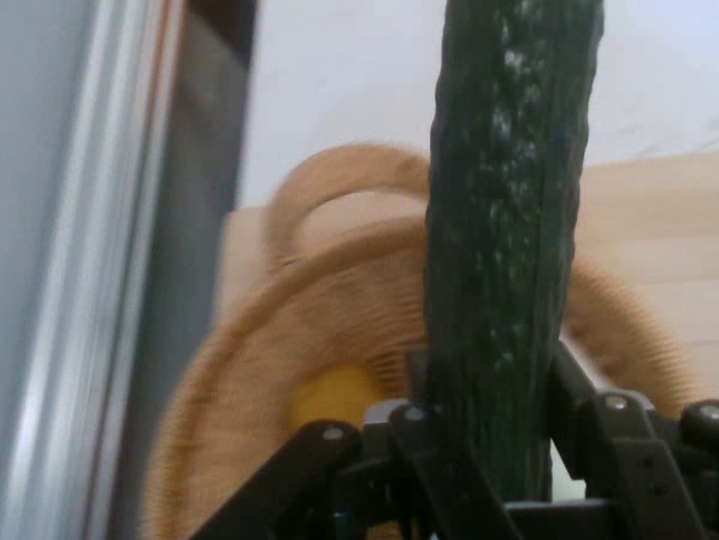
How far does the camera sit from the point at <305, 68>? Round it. About 55 centimetres
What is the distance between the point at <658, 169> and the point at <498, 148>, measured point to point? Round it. About 27 centimetres
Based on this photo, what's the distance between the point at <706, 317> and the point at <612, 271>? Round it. About 5 centimetres
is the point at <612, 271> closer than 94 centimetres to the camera Yes
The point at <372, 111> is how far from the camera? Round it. About 51 centimetres
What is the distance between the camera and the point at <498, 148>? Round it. About 14 centimetres
